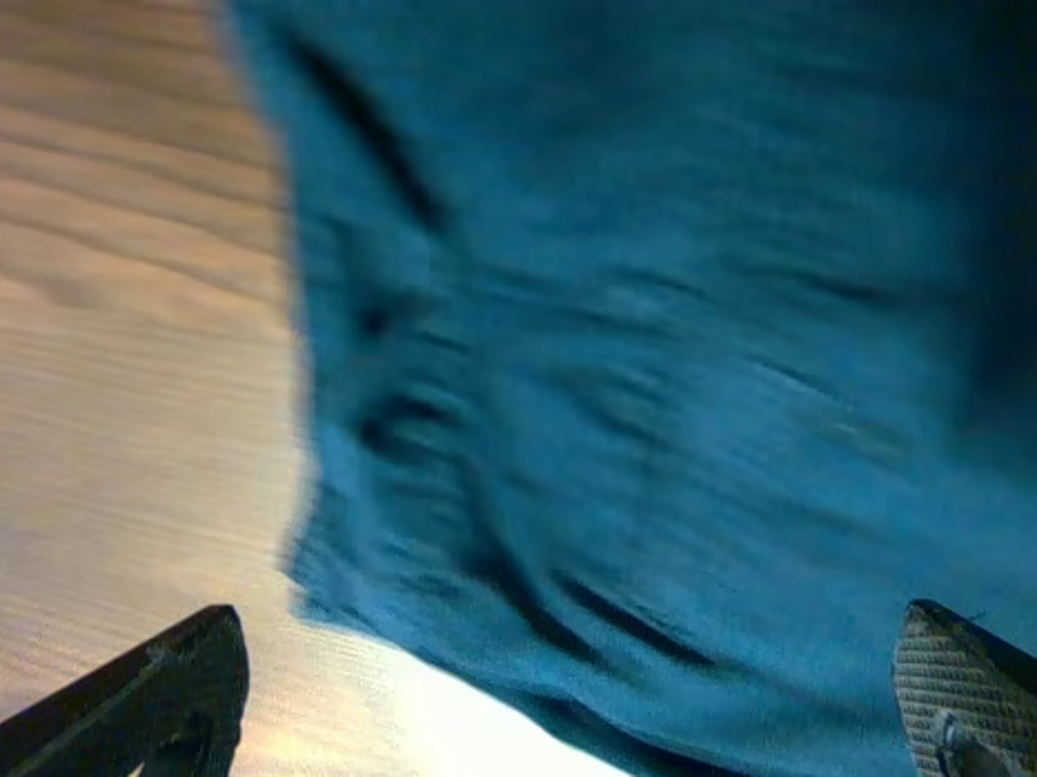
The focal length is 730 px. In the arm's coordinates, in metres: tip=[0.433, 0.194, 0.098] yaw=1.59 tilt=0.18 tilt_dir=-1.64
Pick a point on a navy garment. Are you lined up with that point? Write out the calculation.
Navy garment: pixel (791, 286)
Going straight down, the gripper lands at: (641, 368)
Error right in the image ≈ 0.035 m
Error up in the image ≈ 0.024 m
Image right, in the arm's axes = (cos(yaw), sin(yaw)) = (cos(1.59), sin(1.59)) = (-0.019, 1.000)
Image up, in the arm's axes = (-sin(yaw), cos(yaw)) = (-1.000, -0.019)
Move = error right · image right + error up · image up = 0.035 · (-0.019, 1.000) + 0.024 · (-1.000, -0.019) = (-0.025, 0.035) m
New position = tip + move = (0.433, 0.194) + (-0.025, 0.035) = (0.408, 0.229) m
Length of the move = √((-0.025)² + 0.035²) = 0.043 m
Lined up (within 0.02 m)? 0.043 ≥ 0.02, so no
